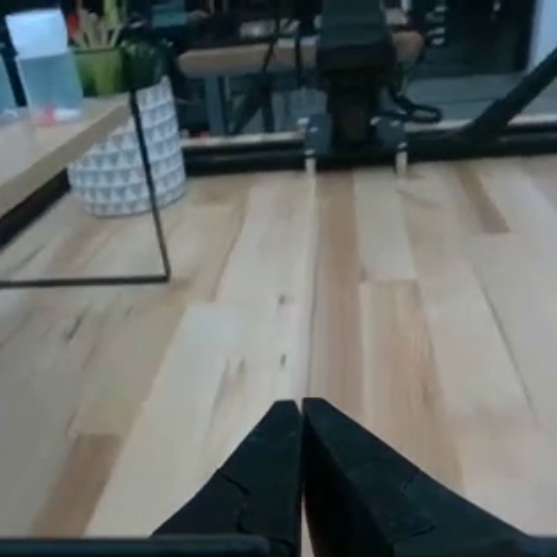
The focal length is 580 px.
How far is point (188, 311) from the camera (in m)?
0.44
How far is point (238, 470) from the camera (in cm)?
7.5
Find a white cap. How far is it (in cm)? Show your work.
Position in the image: (38, 29)
Opposite edges: (9, 31), (66, 31)
Size in pixels = 66 - 9 = 57 px
Physical size ~ 3.2 cm
Distance = focal length * physical size / size in pixels = 580 * 3.2 / 57 = 32.6 cm
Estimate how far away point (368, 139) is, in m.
0.69
